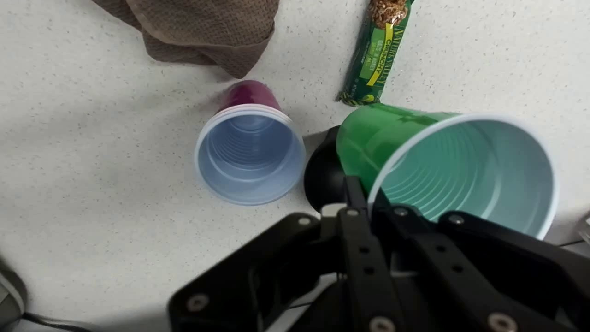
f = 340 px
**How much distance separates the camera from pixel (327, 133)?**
Maybe 42.8 cm.

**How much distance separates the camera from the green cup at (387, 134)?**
Maybe 17.1 cm.

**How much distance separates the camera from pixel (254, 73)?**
Maybe 37.8 cm.

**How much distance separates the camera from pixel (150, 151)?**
Maybe 41.4 cm.

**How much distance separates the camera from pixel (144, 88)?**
Maybe 37.3 cm.

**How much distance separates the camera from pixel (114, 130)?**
Maybe 39.4 cm.

